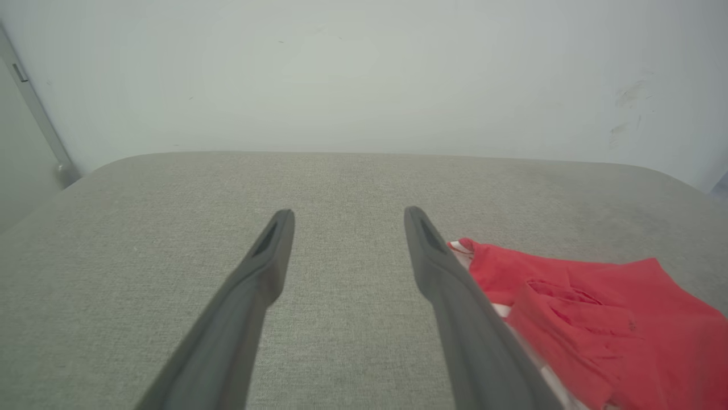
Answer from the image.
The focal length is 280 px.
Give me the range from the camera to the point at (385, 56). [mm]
598 millimetres
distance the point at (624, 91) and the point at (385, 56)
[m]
0.612 metres
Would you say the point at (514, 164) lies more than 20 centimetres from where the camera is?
yes
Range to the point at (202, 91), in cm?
61.4 centimetres
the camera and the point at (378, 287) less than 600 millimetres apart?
yes
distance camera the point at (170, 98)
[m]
0.618 metres
